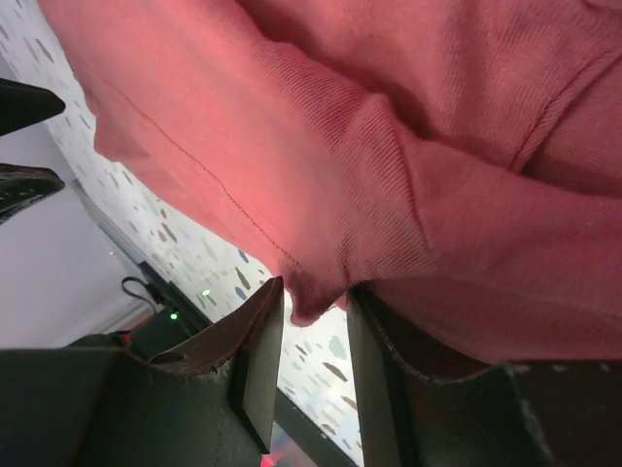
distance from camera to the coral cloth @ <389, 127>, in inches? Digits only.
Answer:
3.1
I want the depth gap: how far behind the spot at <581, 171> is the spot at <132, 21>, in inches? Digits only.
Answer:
2.5
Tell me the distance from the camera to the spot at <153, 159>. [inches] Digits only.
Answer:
7.7
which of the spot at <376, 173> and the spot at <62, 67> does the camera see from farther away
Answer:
spot at <62, 67>
